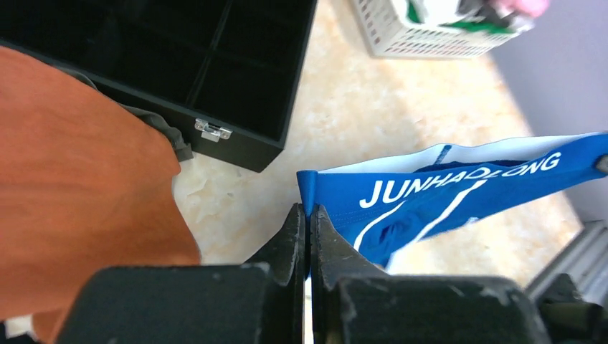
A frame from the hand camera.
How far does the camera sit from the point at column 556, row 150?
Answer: approx. 25.0 centimetres
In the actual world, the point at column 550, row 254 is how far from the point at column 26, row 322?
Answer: approx. 68.9 centimetres
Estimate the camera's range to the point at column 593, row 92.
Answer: approx. 58.7 centimetres
